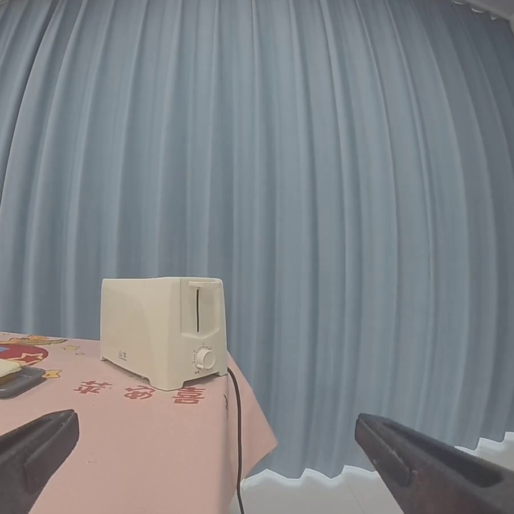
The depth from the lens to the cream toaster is 41 cm.
